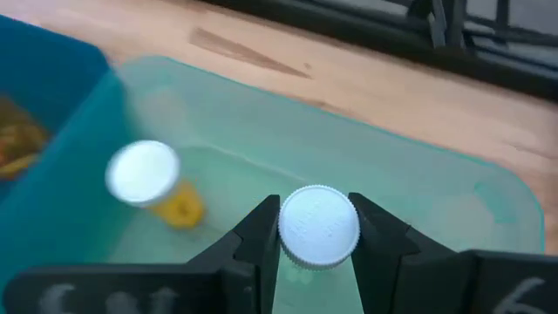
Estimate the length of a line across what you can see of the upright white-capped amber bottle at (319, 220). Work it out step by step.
Actual size ≈ 2.7 cm
Edges: (319, 185), (319, 269)
Size in pixels = 269 − 185 = 84 px
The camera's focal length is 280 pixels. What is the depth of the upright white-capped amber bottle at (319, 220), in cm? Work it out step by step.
Depth = focal length × actual size / size in pixels = 280 × 2.7 / 84 = 9.0 cm
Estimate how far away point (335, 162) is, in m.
0.191
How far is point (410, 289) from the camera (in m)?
0.058
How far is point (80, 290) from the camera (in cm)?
3.5
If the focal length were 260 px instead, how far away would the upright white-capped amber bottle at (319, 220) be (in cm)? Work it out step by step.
Depth = focal length × actual size / size in pixels = 260 × 2.7 / 84 = 8.4 cm
